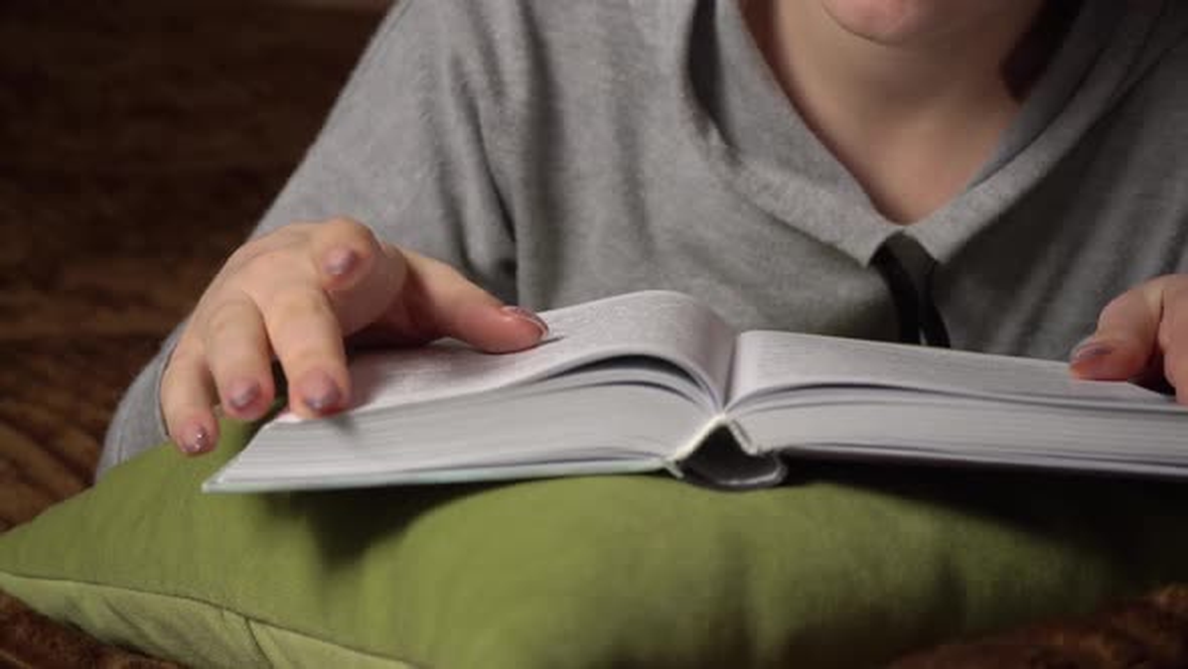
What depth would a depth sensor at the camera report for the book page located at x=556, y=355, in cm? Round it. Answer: Its depth is about 77 centimetres.
